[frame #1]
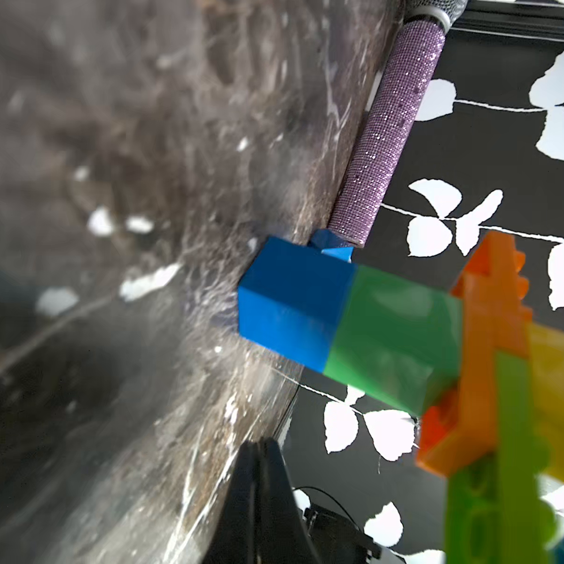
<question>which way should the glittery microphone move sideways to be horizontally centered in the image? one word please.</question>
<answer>Left</answer>
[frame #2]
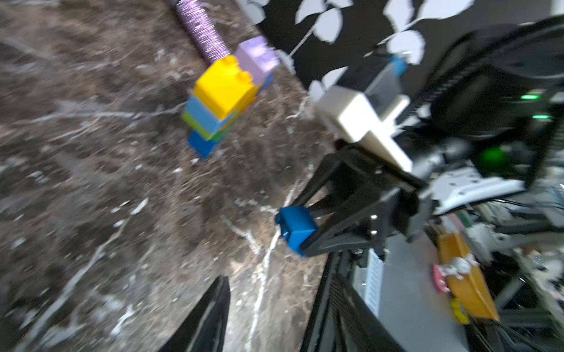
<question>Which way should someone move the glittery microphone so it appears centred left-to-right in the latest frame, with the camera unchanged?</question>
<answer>Right</answer>
